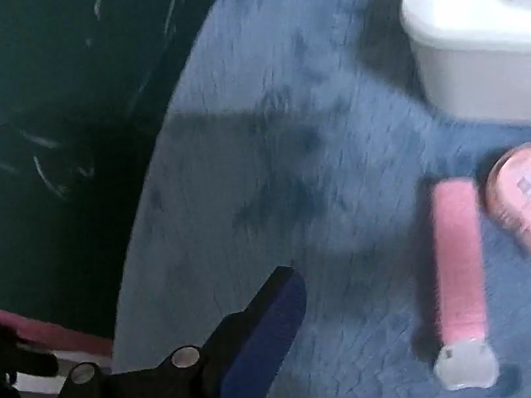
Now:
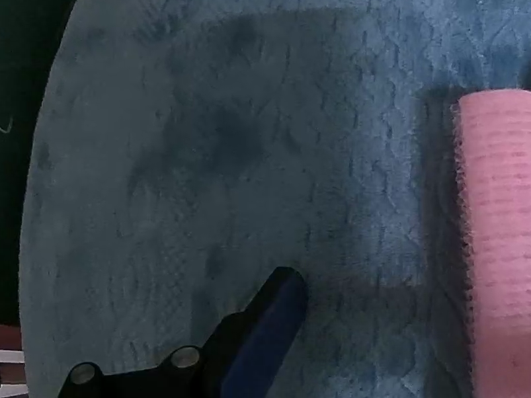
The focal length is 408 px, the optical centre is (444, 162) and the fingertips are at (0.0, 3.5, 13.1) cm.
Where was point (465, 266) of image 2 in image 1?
[436, 273]
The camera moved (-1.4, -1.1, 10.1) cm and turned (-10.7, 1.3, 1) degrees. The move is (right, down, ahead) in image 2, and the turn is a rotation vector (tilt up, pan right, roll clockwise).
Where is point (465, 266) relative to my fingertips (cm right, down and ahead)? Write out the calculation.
Match in image 1: (436, 273)
Lens distortion: small
Without the rotation = (436, 273) rotated by (10.7, -1.3, -1) degrees = (428, 194)
Shift in y = 194 - 266 = -72 px
Pixels from centre = 194 - 162 = 32 px
Depth = (focal length · move down - pixels from centre · move ahead) / shift = (408 · (-1.1) - 32 · 10.1) / (-72) = (-448.8 - 323.2) / (-72) = -772 / (-72) = 10.7 cm
Right of the camera = (x - centre x) · depth / focal length = (465 - 444) · 10.7 / 408 = 0.6 cm
Down from the camera = (y - centre y) · depth / focal length = (266 - 162) · 10.7 / 408 = 2.7 cm
Offset = (right, down, depth) - fingertips = (0.6, 2.7, 10.7) - (0.0, 3.5, 13.1) = (0.6, -0.8, -2.4) cm
Between the fingers? maybe
